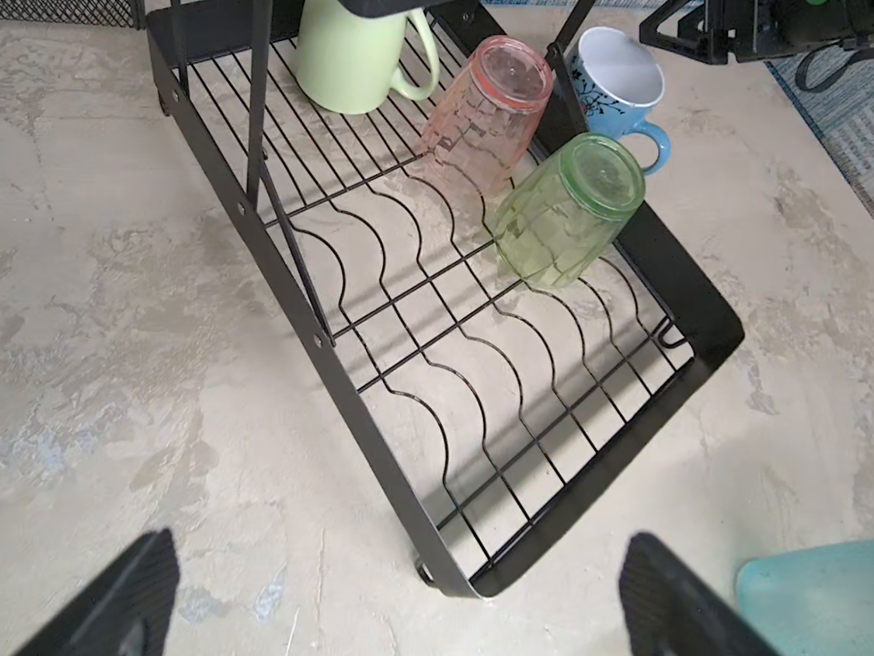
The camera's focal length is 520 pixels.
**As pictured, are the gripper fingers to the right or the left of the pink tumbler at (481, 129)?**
left

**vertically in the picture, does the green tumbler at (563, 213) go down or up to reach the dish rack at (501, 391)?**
down

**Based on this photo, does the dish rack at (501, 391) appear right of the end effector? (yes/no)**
yes

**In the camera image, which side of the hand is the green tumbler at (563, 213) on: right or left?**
right

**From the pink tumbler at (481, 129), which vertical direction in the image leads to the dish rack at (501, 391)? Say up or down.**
down

